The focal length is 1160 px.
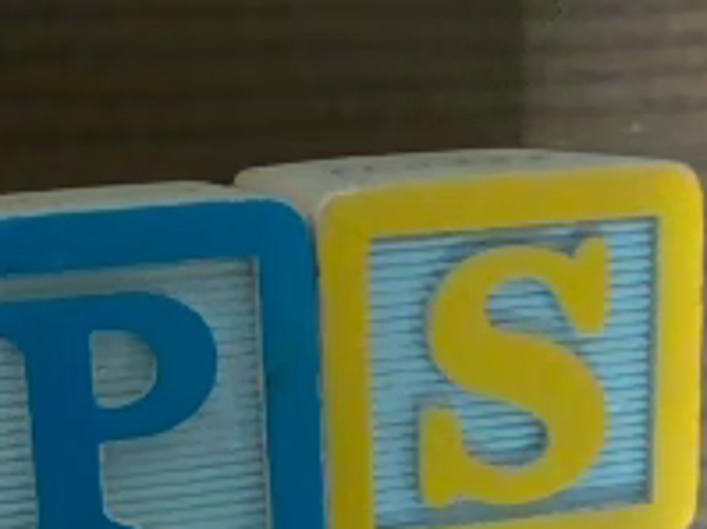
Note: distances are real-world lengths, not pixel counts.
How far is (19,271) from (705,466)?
84mm

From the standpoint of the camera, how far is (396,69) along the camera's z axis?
11.4cm

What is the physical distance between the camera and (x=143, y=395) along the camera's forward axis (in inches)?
3.09

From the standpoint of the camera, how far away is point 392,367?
0.09 meters

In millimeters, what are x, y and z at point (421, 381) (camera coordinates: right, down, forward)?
(5, 9, 86)

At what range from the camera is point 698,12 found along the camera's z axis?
12.3cm

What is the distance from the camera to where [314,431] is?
0.271ft

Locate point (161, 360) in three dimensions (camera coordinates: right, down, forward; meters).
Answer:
(-0.013, 0.007, 0.079)

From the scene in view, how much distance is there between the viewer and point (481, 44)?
0.12 meters

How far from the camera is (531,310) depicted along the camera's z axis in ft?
0.29

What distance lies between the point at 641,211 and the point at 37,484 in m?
0.05

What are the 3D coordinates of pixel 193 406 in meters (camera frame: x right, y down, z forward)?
(-0.011, 0.010, 0.080)

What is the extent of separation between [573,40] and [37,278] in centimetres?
6.5

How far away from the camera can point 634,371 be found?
9.1 cm

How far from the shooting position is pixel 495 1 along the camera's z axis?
0.12 m

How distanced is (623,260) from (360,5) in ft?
0.13

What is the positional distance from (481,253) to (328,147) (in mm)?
31

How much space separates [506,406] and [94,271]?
33 millimetres
